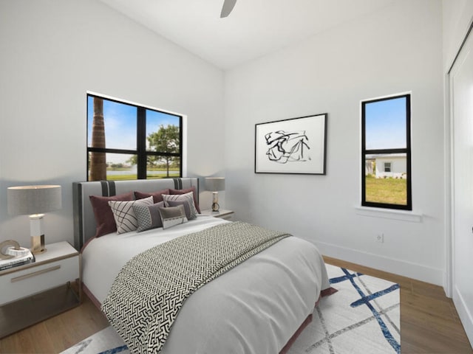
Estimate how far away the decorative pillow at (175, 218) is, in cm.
251.6
